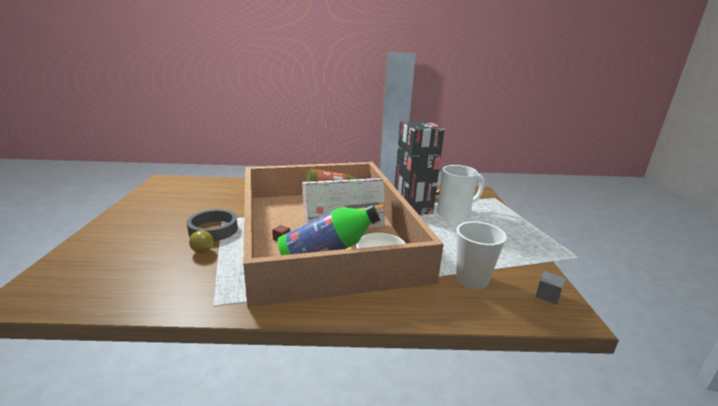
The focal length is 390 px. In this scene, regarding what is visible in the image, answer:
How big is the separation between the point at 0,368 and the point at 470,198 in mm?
1671

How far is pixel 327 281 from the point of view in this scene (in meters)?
0.583

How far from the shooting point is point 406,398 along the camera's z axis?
4.305 ft

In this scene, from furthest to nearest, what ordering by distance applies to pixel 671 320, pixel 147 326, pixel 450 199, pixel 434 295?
pixel 671 320 → pixel 450 199 → pixel 434 295 → pixel 147 326

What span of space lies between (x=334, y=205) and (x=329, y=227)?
14.3cm

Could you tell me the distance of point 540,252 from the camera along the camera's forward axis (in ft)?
2.437

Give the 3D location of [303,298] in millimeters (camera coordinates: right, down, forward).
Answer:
(-83, 142, 585)

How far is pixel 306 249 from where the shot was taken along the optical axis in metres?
0.600

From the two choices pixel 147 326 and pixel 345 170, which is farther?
pixel 345 170

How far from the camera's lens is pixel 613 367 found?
147.4 cm

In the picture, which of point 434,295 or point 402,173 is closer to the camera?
point 434,295

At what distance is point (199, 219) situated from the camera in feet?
2.558

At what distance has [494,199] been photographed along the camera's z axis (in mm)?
969

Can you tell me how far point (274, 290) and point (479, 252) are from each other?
1.014 ft

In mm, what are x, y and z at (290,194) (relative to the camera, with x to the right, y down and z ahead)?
(-162, -21, 929)

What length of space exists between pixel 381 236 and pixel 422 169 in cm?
19.3

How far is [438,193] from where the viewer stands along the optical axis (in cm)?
95.3

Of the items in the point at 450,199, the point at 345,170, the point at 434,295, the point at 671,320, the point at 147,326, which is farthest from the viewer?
the point at 671,320

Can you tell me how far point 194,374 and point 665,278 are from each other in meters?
2.279

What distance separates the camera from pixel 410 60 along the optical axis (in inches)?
104.78

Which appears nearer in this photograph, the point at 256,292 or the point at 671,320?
the point at 256,292

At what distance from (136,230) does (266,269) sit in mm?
366

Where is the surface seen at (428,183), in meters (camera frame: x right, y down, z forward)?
(0.150, -0.041, 0.840)
